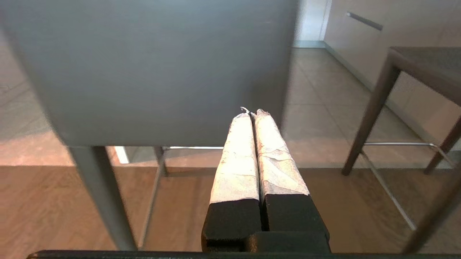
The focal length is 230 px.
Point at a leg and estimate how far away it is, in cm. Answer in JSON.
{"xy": [111, 198], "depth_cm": 49.6}
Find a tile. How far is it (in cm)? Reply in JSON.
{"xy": [301, 95], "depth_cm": 162.1}
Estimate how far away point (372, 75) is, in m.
1.64
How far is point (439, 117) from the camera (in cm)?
112.5
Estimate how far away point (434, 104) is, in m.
1.15
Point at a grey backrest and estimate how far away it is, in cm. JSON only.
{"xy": [146, 68], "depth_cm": 26.1}
